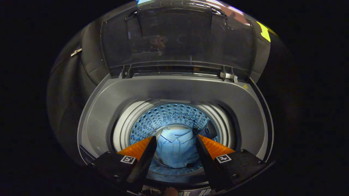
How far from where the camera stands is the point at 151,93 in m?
0.185

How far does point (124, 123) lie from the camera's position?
7.00 inches

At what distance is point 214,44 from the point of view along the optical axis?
11.6cm

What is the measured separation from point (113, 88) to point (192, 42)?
0.191 metres

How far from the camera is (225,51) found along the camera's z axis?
0.119 metres

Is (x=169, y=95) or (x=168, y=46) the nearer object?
(x=168, y=46)

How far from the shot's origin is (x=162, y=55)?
14.7 centimetres

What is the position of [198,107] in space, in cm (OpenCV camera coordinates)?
(4.8, 1.4, 19.6)

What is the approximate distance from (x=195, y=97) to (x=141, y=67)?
5.36 inches

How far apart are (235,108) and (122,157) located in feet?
0.692

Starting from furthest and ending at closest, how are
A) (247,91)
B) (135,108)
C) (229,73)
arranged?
(135,108) → (229,73) → (247,91)

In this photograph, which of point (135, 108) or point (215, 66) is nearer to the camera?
point (215, 66)

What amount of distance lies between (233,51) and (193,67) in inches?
3.69

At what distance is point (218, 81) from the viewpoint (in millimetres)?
143

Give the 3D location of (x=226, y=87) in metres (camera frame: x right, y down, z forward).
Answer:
(0.093, -0.031, 0.147)

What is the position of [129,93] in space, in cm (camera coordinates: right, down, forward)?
(-11.0, -2.1, 18.9)

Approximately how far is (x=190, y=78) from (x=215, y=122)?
0.407 ft

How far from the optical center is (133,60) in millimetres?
156

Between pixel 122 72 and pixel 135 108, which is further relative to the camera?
pixel 135 108

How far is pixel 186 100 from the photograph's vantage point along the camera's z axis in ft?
0.631

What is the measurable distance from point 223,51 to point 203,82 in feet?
0.268

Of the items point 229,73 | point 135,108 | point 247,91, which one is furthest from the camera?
point 135,108

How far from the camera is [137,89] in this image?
0.180 metres
